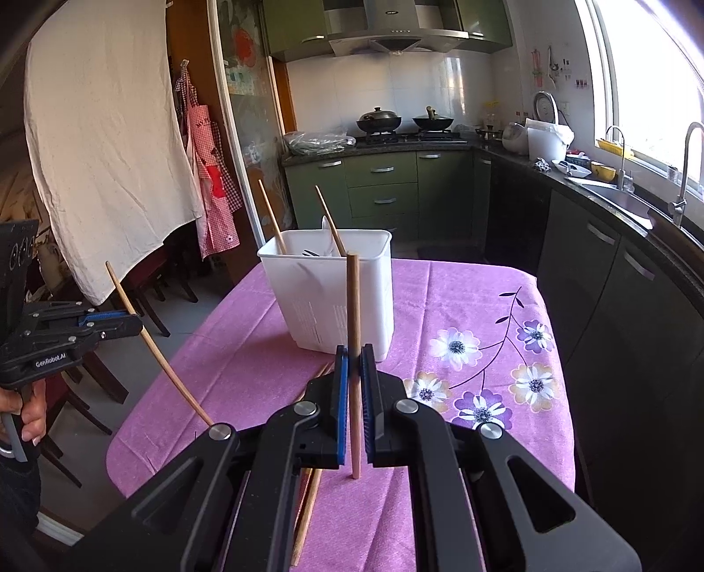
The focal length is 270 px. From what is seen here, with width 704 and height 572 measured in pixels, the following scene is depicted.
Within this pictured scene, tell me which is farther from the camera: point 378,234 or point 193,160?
point 193,160

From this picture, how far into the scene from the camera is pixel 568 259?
739 mm

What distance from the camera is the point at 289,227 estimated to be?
181.8 centimetres

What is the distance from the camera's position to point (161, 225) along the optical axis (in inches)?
39.14

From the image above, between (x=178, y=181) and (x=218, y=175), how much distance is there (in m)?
0.209

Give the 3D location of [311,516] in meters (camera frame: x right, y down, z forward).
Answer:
(-0.037, 0.219, 0.192)

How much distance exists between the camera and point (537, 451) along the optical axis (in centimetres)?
19.8

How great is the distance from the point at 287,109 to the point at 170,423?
222.8cm

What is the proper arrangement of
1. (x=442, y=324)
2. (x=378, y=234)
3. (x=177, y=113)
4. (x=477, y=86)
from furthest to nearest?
(x=477, y=86)
(x=177, y=113)
(x=442, y=324)
(x=378, y=234)

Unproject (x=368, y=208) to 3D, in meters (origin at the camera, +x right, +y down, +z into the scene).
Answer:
(0.134, -0.565, 1.821)

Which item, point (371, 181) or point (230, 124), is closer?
point (230, 124)

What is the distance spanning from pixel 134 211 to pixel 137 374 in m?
1.122

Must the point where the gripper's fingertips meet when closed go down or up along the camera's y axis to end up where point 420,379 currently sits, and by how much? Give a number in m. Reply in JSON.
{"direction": "down", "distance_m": 0.072}

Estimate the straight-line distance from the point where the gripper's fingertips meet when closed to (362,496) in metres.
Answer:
0.181

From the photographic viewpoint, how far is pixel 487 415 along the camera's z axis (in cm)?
25.2

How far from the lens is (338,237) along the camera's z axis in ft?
0.955

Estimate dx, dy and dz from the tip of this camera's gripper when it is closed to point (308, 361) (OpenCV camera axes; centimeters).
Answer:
(-5.8, 6.1, 23.3)

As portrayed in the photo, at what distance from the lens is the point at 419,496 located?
0.048 metres

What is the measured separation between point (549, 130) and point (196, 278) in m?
2.703

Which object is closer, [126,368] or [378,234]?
[378,234]

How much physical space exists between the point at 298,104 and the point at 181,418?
2.294m

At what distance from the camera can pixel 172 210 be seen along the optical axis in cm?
107.2

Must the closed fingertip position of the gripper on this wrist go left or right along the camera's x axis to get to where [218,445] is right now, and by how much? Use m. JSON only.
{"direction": "left", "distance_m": 0.038}

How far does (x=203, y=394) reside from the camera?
0.329m

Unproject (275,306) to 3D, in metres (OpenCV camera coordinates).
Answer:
(-0.134, 0.028, 0.477)

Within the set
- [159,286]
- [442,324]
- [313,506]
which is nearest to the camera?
[313,506]

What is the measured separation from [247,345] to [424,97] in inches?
88.33
